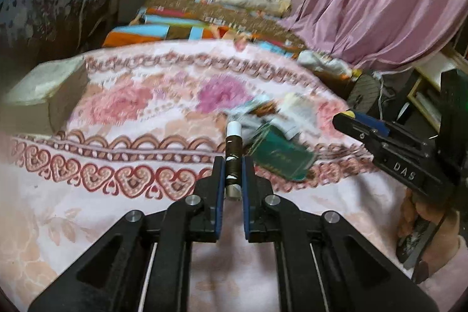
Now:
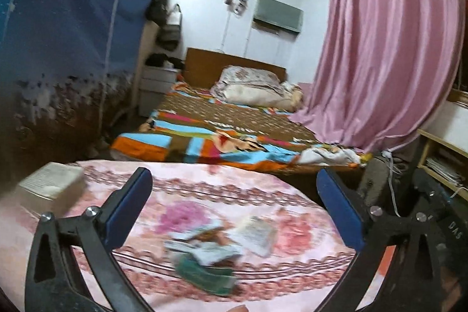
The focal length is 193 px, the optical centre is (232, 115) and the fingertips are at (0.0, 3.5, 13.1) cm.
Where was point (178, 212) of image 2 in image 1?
[218, 87]
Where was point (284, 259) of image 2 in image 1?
[332, 141]
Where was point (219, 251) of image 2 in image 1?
[290, 124]
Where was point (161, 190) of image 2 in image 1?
[191, 64]
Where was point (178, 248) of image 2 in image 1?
[247, 122]
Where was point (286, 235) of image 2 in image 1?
[324, 117]
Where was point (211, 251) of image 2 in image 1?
[286, 123]
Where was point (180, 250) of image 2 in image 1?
[249, 125]
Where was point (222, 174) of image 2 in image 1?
[251, 51]
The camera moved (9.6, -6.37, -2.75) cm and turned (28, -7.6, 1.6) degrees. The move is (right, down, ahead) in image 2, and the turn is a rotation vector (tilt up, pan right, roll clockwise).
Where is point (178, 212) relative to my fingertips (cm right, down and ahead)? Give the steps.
Same point in image 1: (218, 87)
Lens distortion: too large to triangulate
Estimated depth ≈ 25.7 cm
Right of the camera ≈ -8.2 cm
Down from the camera ≈ 14.6 cm
From the fingertips = (right, down, depth) - fingertips = (-8.2, 14.6, 25.7) - (0.0, 3.5, 13.1) = (-8.2, 11.1, 12.6) cm
Between the fingers? no
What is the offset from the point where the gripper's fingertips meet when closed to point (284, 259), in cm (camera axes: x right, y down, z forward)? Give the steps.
Same point in image 1: (332, 141)
Lens distortion: large, but it has little effect on this depth
Without the rotation = (332, 141) rotated by (-28, 7.6, -1.6) degrees = (399, 258)
Parallax in x = 399 - 284 = 115 px
Pixels from centre = 399 - 232 = 167 px
Depth = (focal length · move right - pixels from centre · move ahead) / parallax = (193 · 9.6 - 167 · (-2.75)) / 115 = (1852.8 - (-459.25)) / 115 = 2312.05 / 115 = 20.1 cm
Right of the camera ≈ 7.1 cm
Down from the camera ≈ 19.6 cm
From the fingertips = (right, down, depth) - fingertips = (7.1, 19.6, 20.1) - (0.0, 3.5, 13.1) = (7.1, 16.1, 7.0) cm
Between the fingers? no
